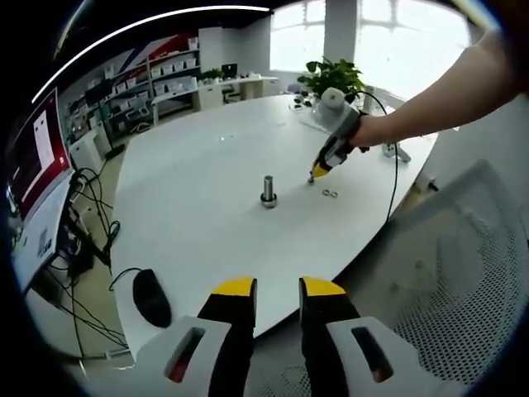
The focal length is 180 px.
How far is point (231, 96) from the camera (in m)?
3.823
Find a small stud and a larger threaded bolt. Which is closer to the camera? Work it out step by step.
Small stud: at (311, 179), depth: about 42.3 cm
Larger threaded bolt: at (269, 191), depth: about 34.7 cm
Depths: 34.7 < 42.3
Answer: larger threaded bolt
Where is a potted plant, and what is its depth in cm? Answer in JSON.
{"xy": [331, 78], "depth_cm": 78.2}
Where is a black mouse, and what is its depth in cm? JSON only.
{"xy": [151, 298], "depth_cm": 20.2}
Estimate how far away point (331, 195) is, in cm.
40.0
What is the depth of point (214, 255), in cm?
28.8
